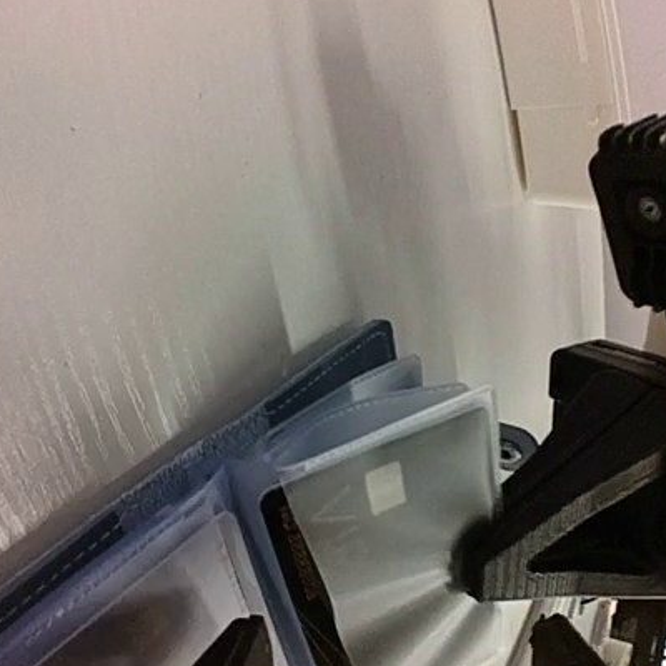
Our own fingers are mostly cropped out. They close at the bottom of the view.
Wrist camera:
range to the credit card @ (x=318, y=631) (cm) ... 11
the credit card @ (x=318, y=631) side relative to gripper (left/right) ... left
